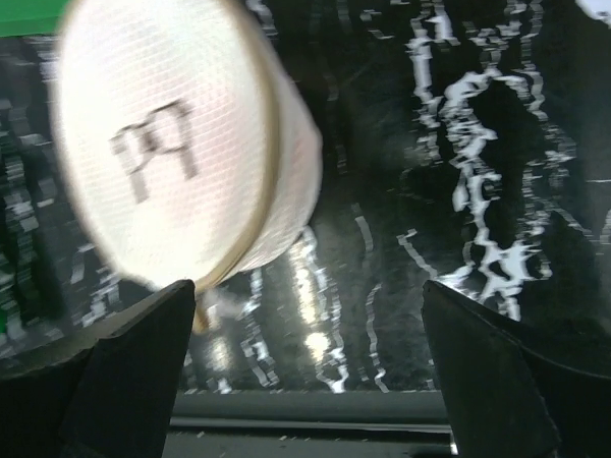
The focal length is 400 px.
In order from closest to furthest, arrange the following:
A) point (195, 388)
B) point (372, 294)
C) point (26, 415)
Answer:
point (26, 415)
point (372, 294)
point (195, 388)

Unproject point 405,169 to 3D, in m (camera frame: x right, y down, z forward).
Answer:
(0.067, -0.040, 0.267)

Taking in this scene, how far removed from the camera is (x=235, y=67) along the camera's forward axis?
0.554 feet

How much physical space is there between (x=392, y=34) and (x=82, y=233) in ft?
1.01

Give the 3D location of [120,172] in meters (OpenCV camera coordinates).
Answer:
(-0.101, -0.031, 0.218)

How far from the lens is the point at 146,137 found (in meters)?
0.20

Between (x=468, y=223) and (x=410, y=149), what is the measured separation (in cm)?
6.2

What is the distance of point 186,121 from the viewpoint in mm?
191

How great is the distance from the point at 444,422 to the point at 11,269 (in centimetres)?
43.3

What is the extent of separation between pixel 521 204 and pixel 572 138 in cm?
4.6

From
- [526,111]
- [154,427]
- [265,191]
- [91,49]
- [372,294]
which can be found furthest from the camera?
[372,294]

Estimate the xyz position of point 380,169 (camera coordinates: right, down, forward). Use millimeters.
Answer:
(51, -40, 272)

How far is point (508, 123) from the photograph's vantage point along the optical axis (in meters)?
0.24

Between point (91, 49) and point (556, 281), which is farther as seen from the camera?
point (556, 281)

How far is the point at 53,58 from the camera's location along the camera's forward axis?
336 millimetres

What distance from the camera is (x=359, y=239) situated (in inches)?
11.25

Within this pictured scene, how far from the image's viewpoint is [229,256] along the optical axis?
194 mm

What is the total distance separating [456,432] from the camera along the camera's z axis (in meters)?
0.11

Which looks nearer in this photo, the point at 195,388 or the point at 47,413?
the point at 47,413

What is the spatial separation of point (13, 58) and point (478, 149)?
0.39 meters

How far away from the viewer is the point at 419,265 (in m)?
0.28

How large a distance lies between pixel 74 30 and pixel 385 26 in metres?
0.18

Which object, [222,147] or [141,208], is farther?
[141,208]
